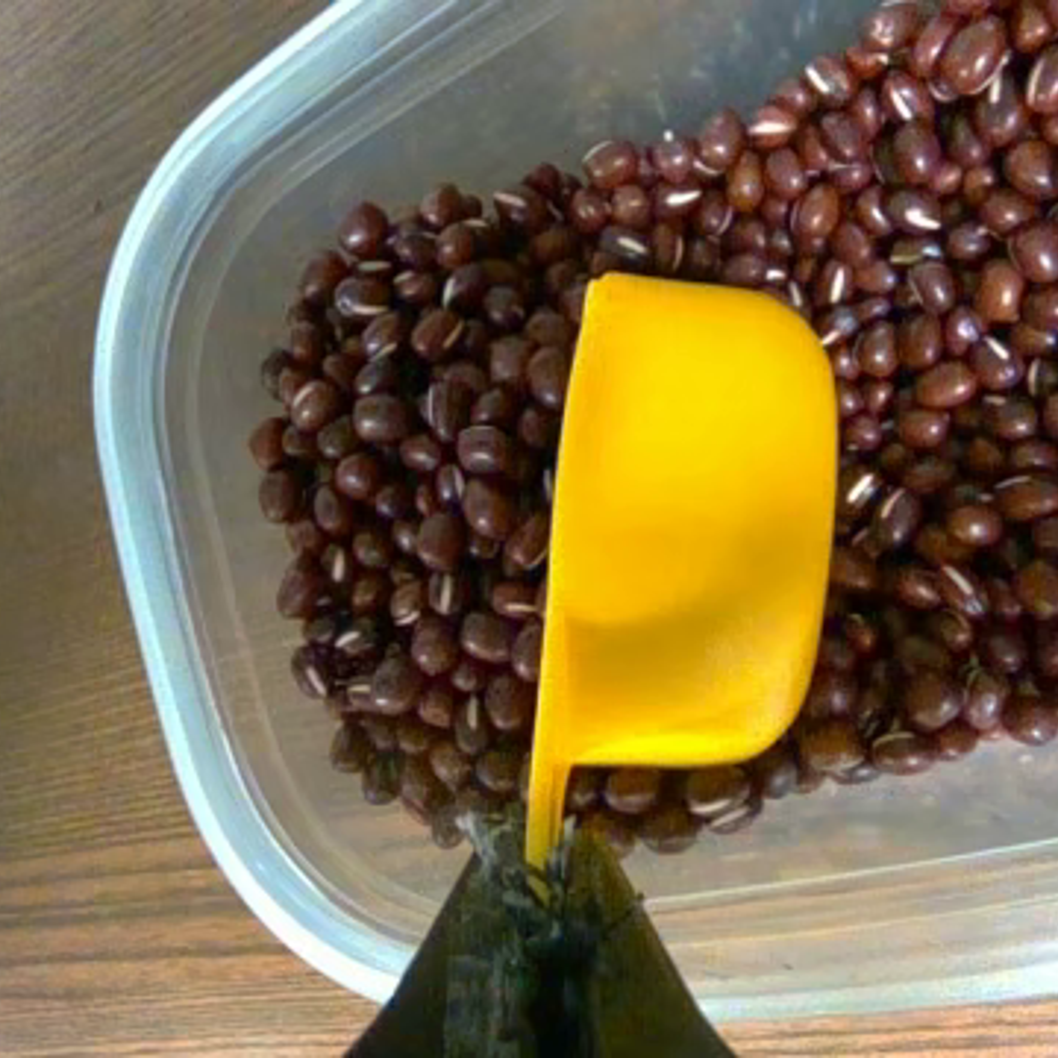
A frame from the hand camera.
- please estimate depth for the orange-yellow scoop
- 10.2 cm.
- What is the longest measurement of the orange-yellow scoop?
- 5.5 cm.
